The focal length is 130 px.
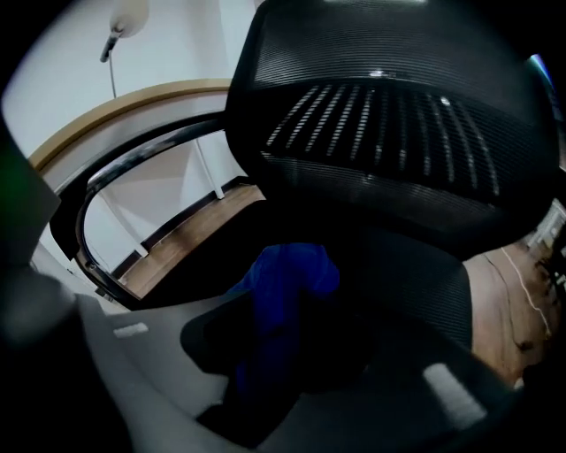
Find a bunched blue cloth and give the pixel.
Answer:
(292, 266)

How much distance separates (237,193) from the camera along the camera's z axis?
54.84 inches

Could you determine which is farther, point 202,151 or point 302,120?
point 202,151

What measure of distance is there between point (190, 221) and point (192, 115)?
47.82 inches

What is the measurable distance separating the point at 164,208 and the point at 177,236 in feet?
0.921

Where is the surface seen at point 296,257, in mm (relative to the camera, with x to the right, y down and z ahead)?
(14, 29, 116)

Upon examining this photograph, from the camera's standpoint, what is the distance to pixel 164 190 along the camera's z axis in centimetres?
90.7

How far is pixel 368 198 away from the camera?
178 mm

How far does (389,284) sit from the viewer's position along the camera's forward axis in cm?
13.9

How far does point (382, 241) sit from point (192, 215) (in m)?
1.463

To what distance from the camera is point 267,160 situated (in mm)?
220

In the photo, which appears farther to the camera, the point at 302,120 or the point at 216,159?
the point at 216,159

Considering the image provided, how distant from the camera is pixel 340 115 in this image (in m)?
0.130

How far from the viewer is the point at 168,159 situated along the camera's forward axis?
84.7 centimetres

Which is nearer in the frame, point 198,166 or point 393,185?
point 393,185

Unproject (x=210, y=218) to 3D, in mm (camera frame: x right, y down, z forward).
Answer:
(-636, -48, 1109)

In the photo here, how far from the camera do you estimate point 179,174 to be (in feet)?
3.216

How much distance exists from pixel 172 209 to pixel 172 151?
50.6cm
